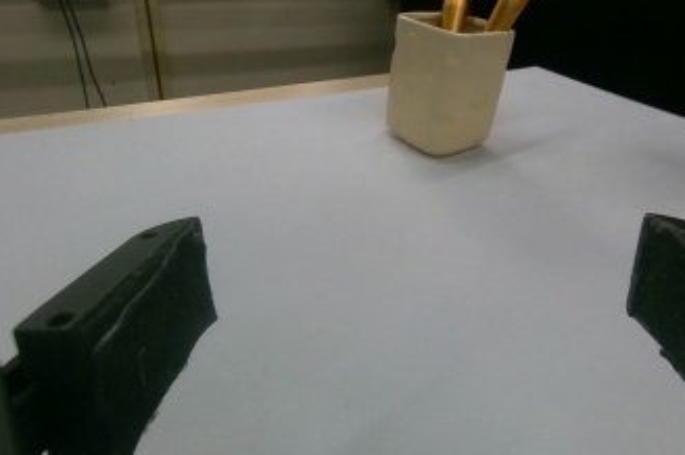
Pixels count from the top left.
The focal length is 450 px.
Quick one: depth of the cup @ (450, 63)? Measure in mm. Approximately 354 millimetres
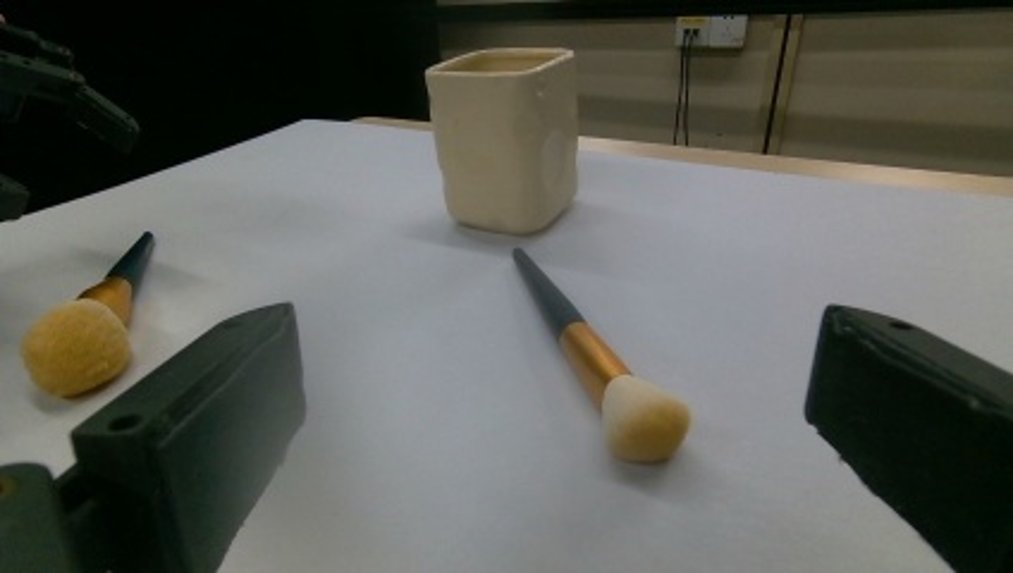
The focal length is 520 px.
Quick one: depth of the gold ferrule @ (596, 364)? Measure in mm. Approximately 221 millimetres
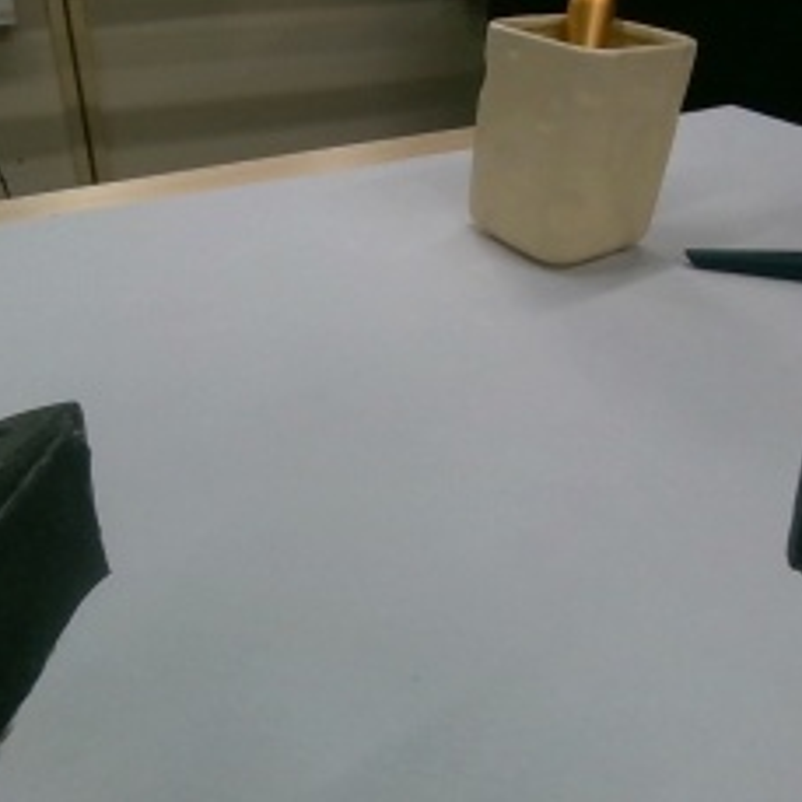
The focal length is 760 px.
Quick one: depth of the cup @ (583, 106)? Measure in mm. Approximately 343 millimetres
